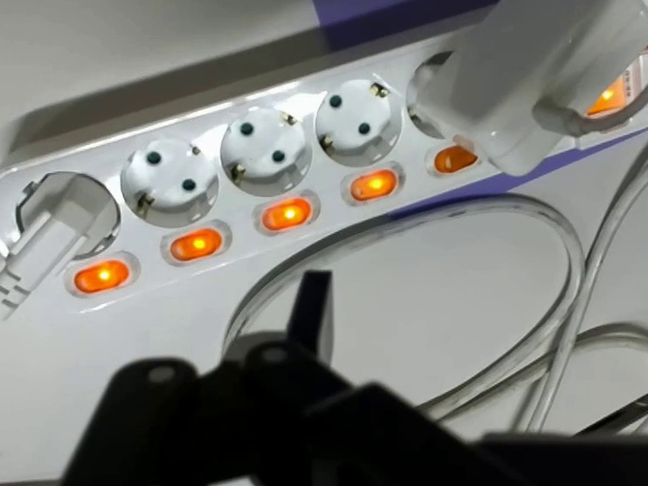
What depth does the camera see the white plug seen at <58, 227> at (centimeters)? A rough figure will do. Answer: 25 centimeters
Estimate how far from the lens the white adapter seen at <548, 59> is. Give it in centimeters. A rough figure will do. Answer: 20 centimeters
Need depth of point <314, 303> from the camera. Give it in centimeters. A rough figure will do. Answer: 14 centimeters
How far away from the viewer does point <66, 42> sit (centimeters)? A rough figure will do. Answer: 28 centimeters
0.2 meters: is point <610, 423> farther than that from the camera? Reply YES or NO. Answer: YES
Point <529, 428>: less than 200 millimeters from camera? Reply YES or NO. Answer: NO
